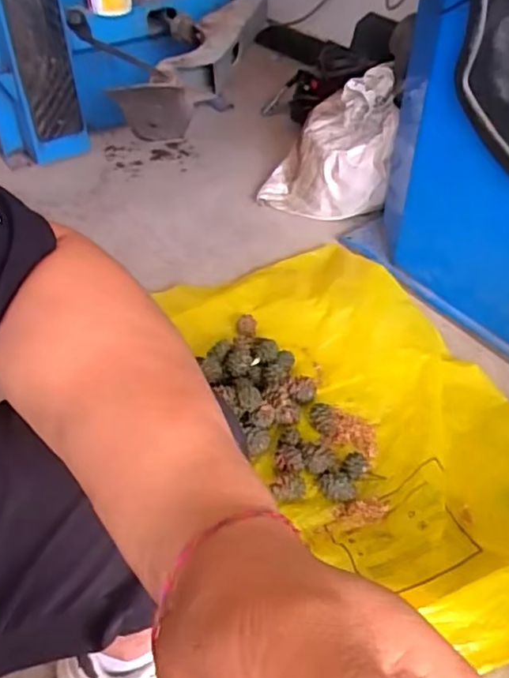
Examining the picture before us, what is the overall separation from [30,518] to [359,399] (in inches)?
29.55

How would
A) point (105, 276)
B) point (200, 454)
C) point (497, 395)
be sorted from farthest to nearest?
point (497, 395), point (105, 276), point (200, 454)

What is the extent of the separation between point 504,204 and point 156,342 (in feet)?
2.922

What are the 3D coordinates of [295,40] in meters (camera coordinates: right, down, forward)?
(0.141, -1.020, 2.025)

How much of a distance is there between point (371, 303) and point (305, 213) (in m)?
0.395

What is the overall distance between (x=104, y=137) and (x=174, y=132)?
42.1cm

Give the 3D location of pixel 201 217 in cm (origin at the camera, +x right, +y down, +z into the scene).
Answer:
(-13.1, -29.9, 145.8)

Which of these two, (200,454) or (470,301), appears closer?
(200,454)

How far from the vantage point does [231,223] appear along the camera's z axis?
1401mm

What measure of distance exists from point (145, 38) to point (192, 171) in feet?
1.222

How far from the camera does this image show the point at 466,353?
3.742 ft

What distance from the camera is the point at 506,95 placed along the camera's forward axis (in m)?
0.877

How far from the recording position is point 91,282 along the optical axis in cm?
31.1

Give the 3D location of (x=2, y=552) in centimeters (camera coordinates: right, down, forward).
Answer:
(-14.3, 12.1, 33.8)

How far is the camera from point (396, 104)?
50.07 inches

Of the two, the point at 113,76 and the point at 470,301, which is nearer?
the point at 470,301

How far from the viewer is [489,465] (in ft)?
3.010

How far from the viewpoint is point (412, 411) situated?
0.976 m

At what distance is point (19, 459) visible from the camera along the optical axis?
1.105ft

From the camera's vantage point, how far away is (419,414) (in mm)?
971

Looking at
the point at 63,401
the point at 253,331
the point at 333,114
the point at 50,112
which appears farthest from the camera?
the point at 50,112

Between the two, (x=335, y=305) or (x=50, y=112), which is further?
(x=50, y=112)

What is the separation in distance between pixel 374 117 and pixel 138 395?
1.177m
